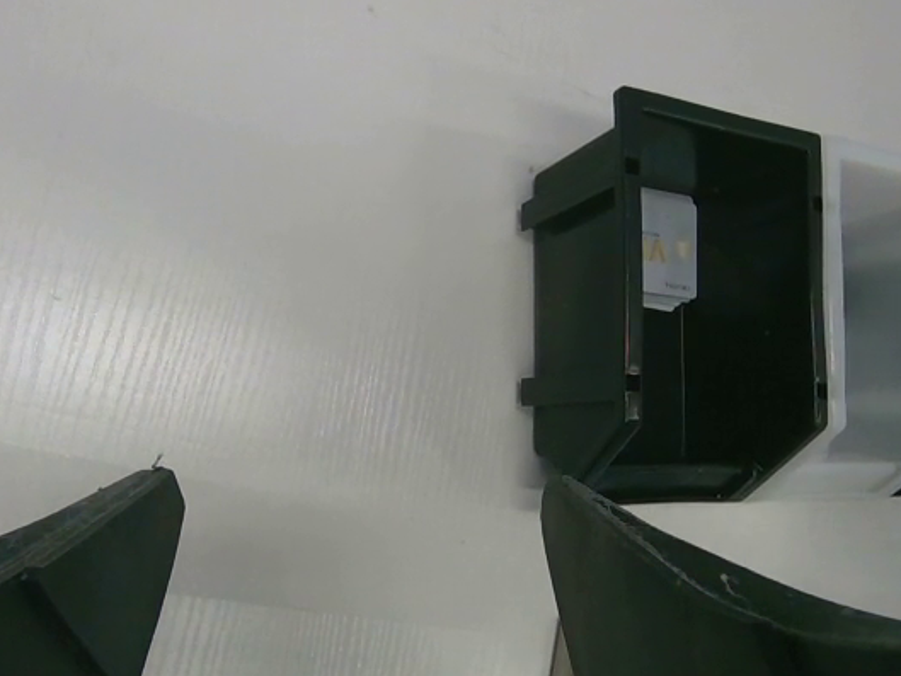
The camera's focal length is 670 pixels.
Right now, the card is 28.2 centimeters from the gripper tips.
